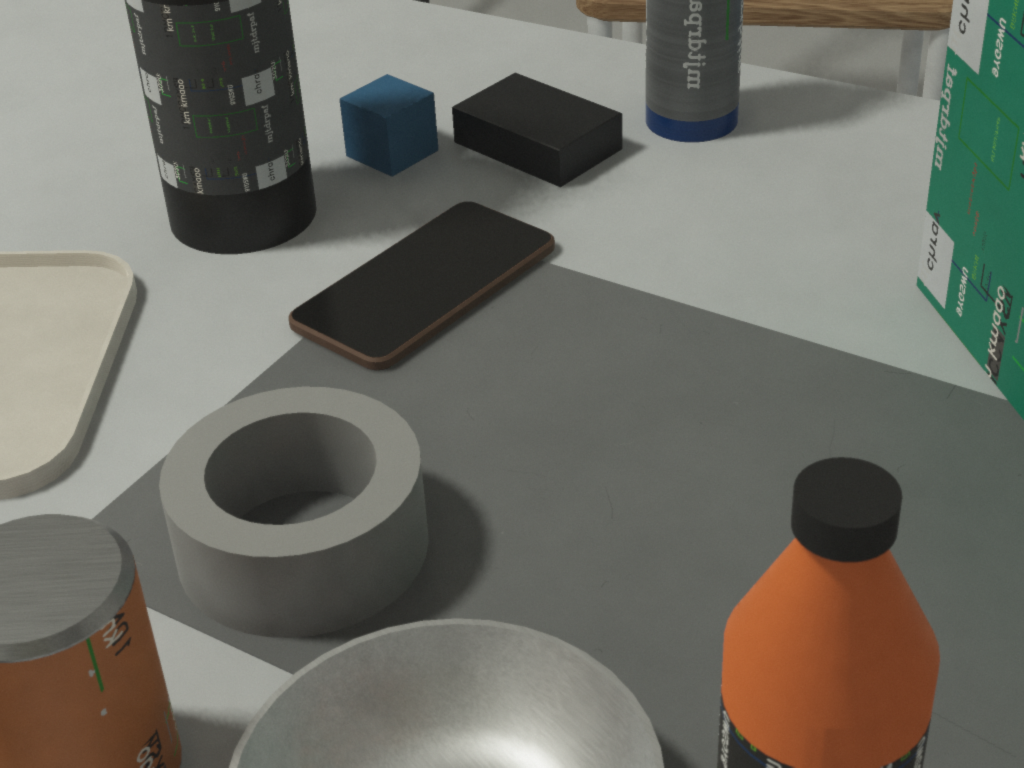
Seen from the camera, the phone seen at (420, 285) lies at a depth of 901mm.
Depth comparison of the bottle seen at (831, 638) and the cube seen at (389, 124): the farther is the cube.
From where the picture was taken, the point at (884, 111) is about 1052mm away.
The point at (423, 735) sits 649mm from the camera.
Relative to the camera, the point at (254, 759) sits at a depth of 610mm.
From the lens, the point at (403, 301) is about 890mm away.
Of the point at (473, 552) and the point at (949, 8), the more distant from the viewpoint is the point at (949, 8).
